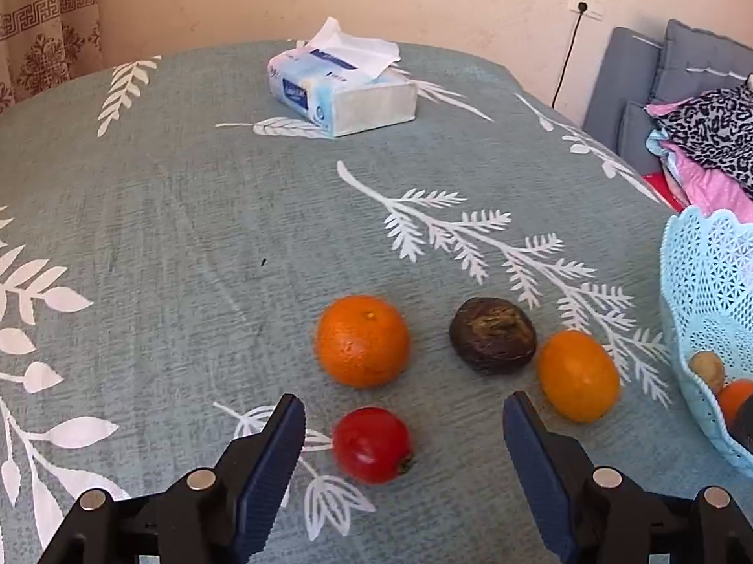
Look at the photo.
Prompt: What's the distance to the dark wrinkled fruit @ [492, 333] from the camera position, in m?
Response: about 0.175 m

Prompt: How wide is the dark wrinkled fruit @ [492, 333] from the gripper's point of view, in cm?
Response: about 4.0 cm

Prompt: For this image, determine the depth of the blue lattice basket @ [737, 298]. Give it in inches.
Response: about 9.1 in

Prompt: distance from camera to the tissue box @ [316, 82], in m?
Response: about 0.288 m

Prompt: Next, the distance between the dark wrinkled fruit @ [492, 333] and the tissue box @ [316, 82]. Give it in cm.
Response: about 24.9 cm

